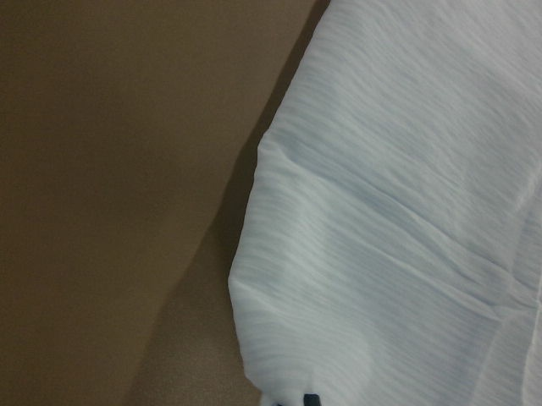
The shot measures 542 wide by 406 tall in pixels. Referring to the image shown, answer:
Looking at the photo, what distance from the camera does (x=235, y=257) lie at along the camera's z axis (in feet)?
0.621

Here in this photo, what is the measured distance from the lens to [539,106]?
0.806 feet

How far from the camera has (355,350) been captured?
0.214m

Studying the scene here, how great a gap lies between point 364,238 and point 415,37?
0.380 ft

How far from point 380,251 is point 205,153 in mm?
109

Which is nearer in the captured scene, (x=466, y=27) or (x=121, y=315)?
(x=121, y=315)

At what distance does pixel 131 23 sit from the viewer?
17.9 cm

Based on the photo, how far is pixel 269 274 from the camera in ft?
0.631

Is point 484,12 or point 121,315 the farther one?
point 484,12

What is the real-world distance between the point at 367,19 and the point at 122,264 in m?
0.177

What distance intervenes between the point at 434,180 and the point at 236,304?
0.435 ft

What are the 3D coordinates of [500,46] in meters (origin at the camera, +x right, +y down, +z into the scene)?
(0.139, -0.097, 0.237)

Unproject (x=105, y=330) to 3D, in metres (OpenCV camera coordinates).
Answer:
(-0.077, 0.058, 0.183)

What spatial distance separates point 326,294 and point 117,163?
12.3 cm

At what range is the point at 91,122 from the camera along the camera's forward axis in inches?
6.97

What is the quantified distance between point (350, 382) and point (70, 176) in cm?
17.3

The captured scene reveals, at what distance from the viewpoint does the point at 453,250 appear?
23.2cm

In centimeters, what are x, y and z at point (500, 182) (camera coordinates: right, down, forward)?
(14.0, -1.4, 24.0)

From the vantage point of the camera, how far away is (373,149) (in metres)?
0.212

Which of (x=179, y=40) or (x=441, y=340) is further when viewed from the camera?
(x=441, y=340)

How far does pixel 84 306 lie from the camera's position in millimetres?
180
